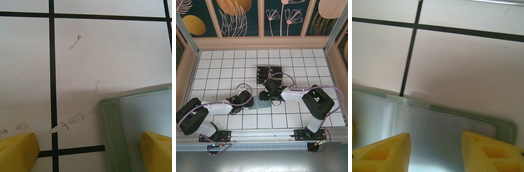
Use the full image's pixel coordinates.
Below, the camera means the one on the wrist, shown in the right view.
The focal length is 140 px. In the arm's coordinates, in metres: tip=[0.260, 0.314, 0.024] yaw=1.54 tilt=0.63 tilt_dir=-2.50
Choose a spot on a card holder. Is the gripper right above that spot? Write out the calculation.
Card holder: pixel (425, 118)
Where the gripper would land: (442, 134)
Error right in the picture ≈ -0.013 m
Error up in the picture ≈ 0.011 m
Picture right, in the arm's axes = (cos(yaw), sin(yaw)) = (cos(1.54), sin(1.54)) = (0.031, 1.000)
Picture up, in the arm's axes = (-sin(yaw), cos(yaw)) = (-1.000, 0.031)
Move = error right × picture right + error up × picture up = -0.013 × (0.031, 1.000) + 0.011 × (-1.000, 0.031) = (-0.011, -0.013) m
Goal = tip + move = (0.260, 0.314) + (-0.011, -0.013) = (0.249, 0.301) m
Distance to move = √((-0.011)² + (-0.013)²) = 0.017 m
Lined up (within 0.02 m)? 0.017 < 0.02, so yes
